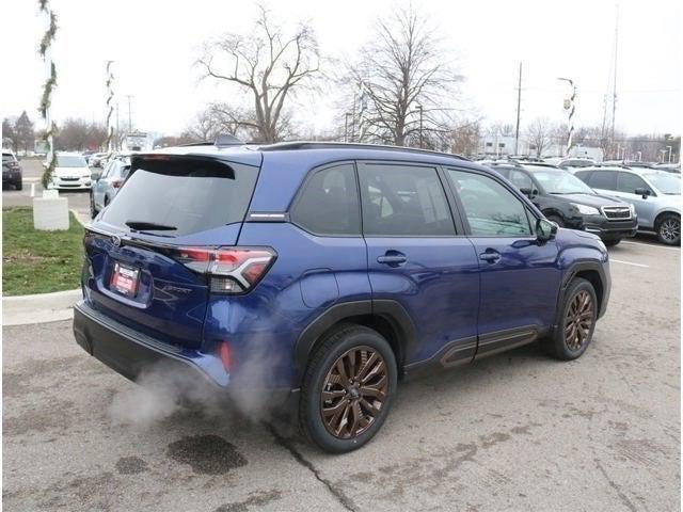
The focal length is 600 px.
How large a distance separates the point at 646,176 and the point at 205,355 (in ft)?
49.4

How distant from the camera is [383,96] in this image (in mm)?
37500

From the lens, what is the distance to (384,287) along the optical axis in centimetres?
345

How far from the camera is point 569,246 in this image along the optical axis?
5.00 m

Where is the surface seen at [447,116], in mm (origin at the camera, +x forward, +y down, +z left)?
(37938, -8824, -6728)

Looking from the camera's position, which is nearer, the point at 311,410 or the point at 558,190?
the point at 311,410

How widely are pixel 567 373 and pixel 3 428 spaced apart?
4.12 metres

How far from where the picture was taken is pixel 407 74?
36969 mm

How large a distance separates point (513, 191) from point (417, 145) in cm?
3533

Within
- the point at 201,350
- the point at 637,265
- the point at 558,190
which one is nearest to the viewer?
the point at 201,350

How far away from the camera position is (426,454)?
3.48m

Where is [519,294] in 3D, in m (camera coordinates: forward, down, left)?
(4.45, 0.29, -1.32)

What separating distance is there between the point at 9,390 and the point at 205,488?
203 centimetres

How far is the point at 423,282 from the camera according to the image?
3670 mm

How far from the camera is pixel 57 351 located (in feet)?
16.5

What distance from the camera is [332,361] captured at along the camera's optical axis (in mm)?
3291

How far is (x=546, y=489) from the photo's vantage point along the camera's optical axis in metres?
3.15

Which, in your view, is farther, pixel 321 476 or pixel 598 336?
pixel 598 336

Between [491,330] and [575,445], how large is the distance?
95cm

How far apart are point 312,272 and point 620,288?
22.0 feet

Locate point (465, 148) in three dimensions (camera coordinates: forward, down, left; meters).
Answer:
(42.19, -7.56, -8.76)

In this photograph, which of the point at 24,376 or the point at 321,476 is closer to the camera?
the point at 321,476

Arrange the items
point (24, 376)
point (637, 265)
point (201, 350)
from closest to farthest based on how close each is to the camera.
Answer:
1. point (201, 350)
2. point (24, 376)
3. point (637, 265)
